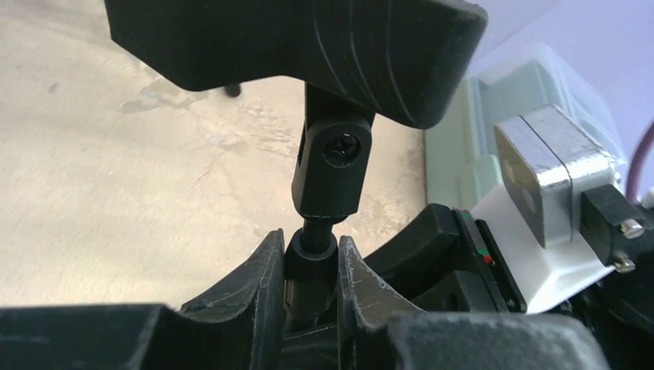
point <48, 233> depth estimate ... 25.9 centimetres
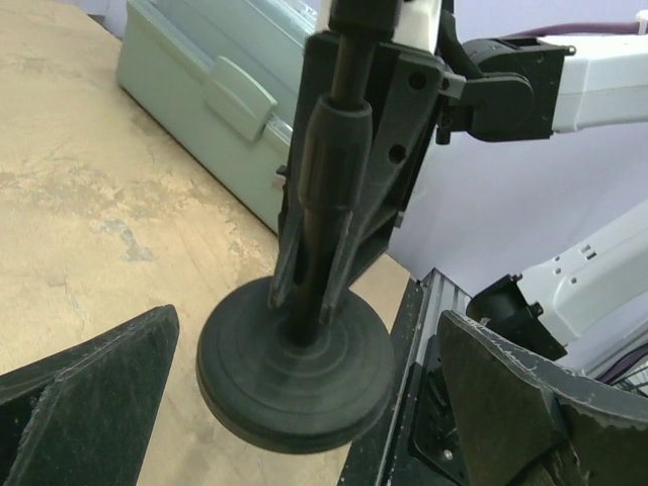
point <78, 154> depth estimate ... 44.1 centimetres
